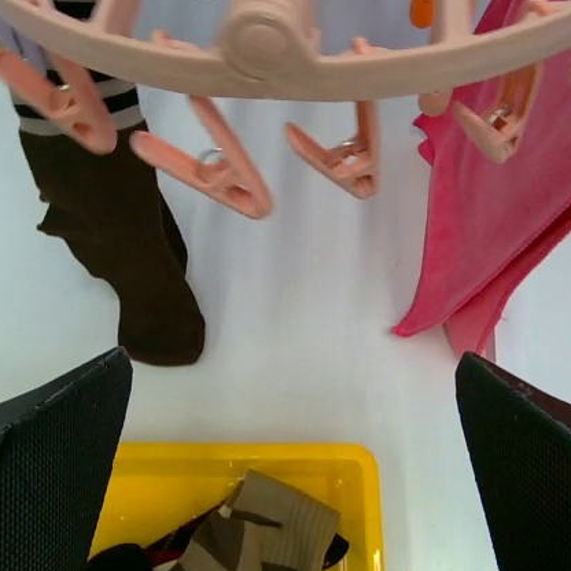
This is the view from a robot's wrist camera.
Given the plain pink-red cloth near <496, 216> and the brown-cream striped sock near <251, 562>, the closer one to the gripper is the brown-cream striped sock.
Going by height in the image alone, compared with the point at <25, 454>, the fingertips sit higher.
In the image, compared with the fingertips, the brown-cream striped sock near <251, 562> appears lower.
